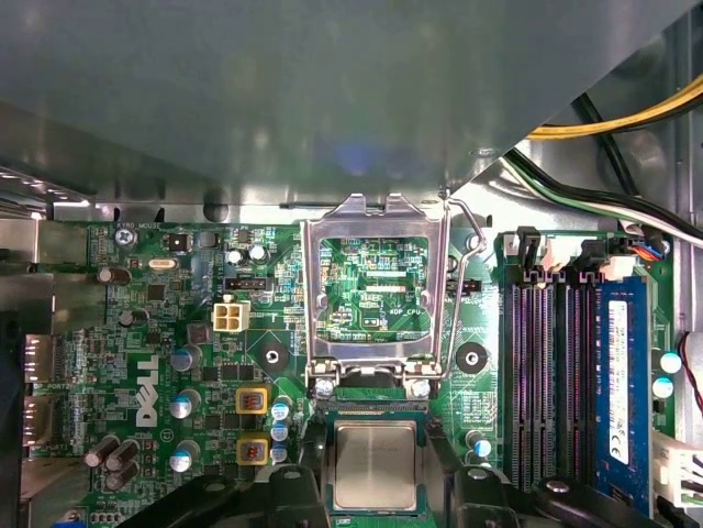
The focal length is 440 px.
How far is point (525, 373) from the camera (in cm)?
16.2
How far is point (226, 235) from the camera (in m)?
0.164
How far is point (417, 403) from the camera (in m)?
0.160
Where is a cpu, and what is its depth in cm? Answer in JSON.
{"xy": [376, 468], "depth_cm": 15.4}
